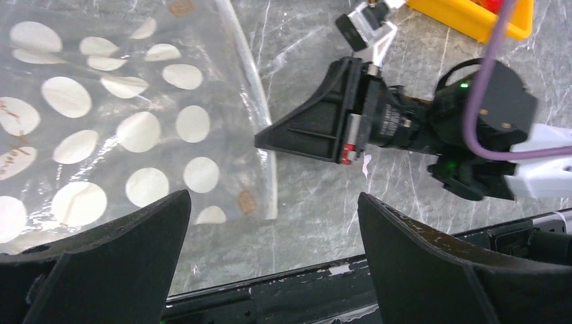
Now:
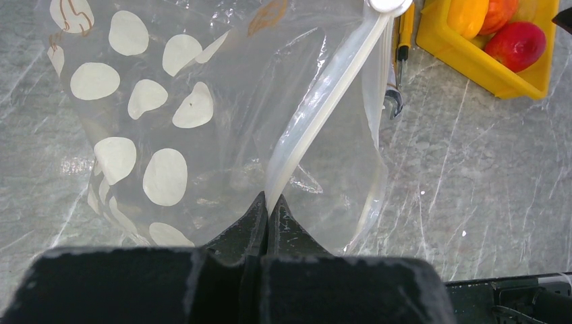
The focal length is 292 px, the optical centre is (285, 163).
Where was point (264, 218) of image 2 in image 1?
on the gripper
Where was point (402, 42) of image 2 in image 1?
out of view
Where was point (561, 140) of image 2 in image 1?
[549, 78]
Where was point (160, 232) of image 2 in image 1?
hidden
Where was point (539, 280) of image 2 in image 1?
[533, 221]
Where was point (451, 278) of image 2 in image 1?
[447, 232]
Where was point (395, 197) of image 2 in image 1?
[383, 160]
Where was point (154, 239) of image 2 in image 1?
hidden
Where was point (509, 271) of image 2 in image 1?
[504, 216]
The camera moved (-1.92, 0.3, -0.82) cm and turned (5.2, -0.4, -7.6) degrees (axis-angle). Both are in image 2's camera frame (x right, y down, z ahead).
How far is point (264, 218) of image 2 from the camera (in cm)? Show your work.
In image 1: it moves with the camera, so can't triangulate
Estimated depth ≈ 10.6 cm
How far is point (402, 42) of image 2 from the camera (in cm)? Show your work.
In image 1: out of view, so can't triangulate
Estimated depth ≈ 43.6 cm
